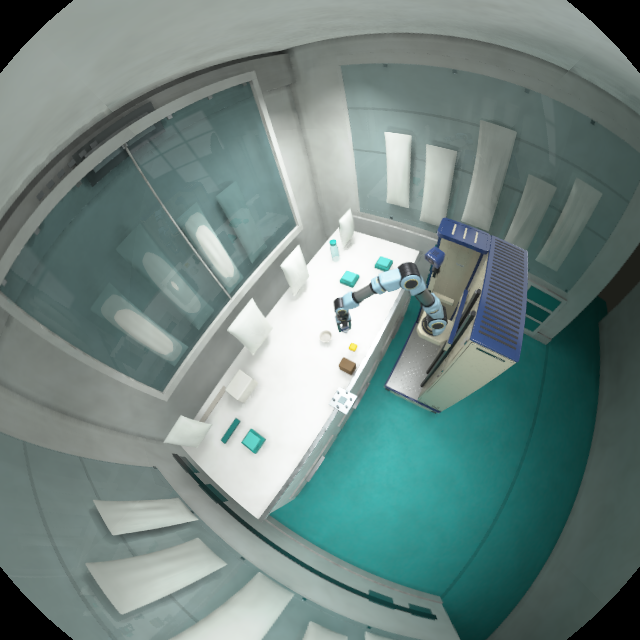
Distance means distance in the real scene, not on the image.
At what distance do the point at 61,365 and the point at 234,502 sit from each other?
179.6 cm

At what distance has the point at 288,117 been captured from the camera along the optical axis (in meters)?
1.615

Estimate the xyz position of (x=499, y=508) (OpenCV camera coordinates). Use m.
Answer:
(1.711, 1.797, 1.360)

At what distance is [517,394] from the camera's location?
6.172 feet

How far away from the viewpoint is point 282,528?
1.632 metres

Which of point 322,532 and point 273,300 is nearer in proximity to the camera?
point 322,532

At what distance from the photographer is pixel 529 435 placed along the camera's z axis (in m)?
1.628

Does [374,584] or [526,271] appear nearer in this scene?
[526,271]

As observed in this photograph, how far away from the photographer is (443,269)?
5.241 feet

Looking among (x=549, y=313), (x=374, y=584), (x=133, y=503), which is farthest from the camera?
(x=549, y=313)

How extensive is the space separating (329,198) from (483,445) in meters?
2.999

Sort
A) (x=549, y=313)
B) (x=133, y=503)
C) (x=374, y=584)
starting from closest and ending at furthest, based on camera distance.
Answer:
1. (x=133, y=503)
2. (x=374, y=584)
3. (x=549, y=313)

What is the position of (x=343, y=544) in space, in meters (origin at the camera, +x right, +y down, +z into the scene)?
(0.213, 2.036, 1.536)

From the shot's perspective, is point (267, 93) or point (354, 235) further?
point (354, 235)

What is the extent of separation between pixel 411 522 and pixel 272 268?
110.68 inches

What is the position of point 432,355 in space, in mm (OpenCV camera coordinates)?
(1085, 342, 2161)

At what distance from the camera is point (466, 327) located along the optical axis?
1.044m

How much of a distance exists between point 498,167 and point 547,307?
152.1 cm

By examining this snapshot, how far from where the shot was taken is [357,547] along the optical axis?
149.8 cm

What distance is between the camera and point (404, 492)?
1.709 metres

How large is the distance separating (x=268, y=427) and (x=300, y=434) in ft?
0.712

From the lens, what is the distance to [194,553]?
27.88 inches

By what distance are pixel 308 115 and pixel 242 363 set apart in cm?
219.2
